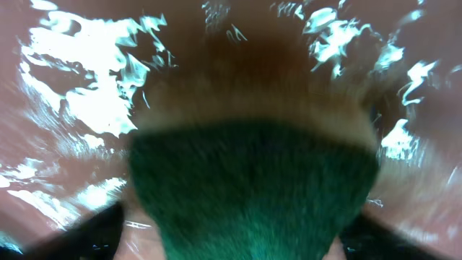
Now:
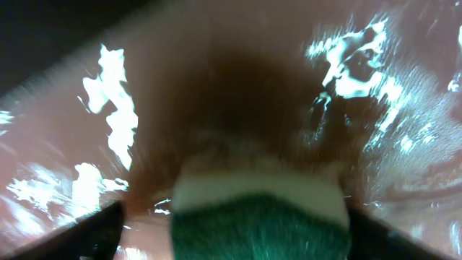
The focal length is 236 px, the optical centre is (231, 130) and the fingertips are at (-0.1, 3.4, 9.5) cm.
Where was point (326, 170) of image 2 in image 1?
[352, 93]
